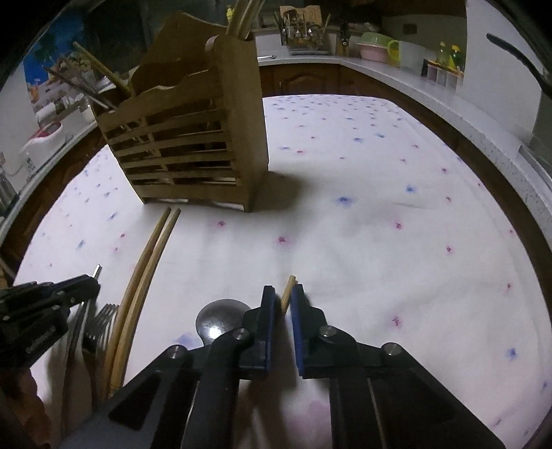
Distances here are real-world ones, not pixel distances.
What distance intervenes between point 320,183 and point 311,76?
1.051m

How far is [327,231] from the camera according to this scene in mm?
152

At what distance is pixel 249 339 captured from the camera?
0.233 ft

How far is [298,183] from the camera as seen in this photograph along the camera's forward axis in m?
0.189

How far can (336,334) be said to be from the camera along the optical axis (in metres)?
0.069

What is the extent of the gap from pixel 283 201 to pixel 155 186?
0.125 m

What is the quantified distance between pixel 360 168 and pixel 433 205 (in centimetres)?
8.2

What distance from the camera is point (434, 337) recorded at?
0.093 metres

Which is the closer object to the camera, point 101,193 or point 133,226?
point 133,226

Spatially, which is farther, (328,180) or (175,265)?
(328,180)

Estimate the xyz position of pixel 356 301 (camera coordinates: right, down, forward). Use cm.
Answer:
(4.5, 3.8, 11.7)

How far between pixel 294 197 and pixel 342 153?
9.3 centimetres

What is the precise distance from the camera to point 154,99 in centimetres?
10.3

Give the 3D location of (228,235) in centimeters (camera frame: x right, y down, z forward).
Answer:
(-4.0, -0.2, 15.9)

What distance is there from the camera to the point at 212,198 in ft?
0.570

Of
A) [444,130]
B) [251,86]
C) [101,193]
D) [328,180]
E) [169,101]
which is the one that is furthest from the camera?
[444,130]

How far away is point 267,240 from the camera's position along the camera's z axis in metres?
0.152

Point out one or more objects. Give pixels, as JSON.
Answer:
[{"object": "single wooden chopstick", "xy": [288, 288]}]
